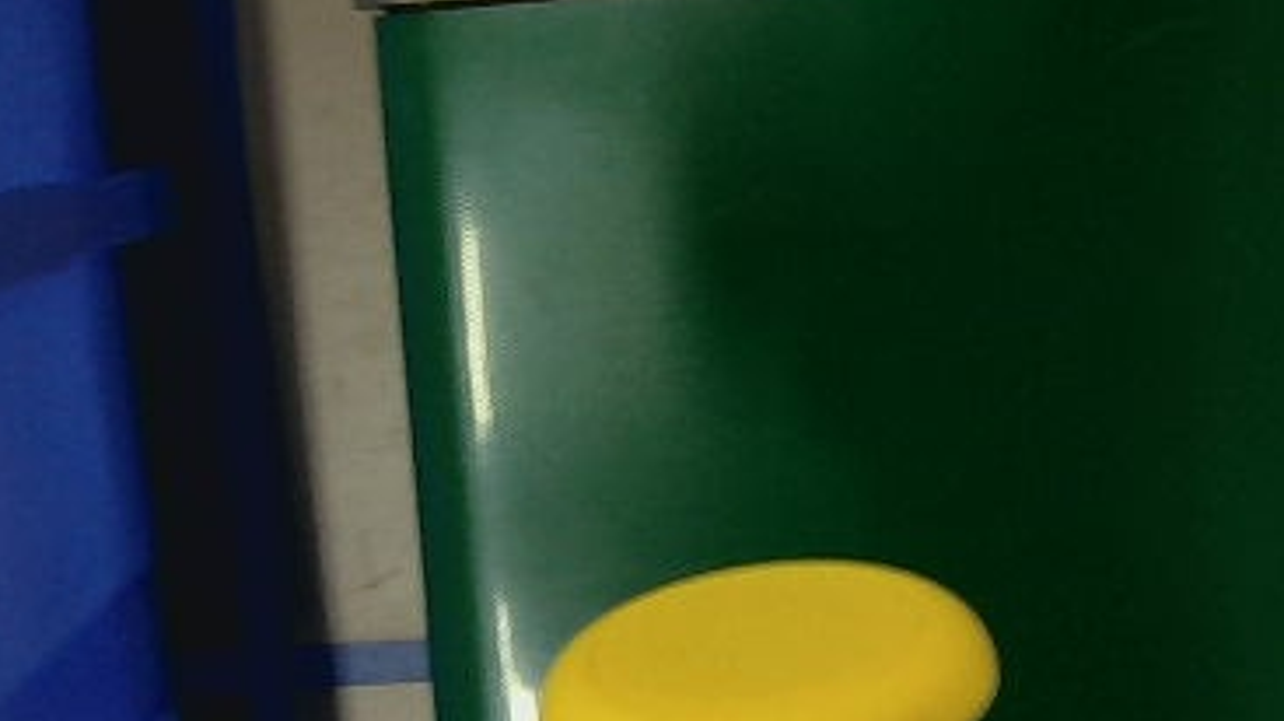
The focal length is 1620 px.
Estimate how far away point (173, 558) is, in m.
0.358
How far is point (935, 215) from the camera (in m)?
0.272
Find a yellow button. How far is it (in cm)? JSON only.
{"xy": [781, 680], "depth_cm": 14.4}
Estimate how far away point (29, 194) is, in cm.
27.8
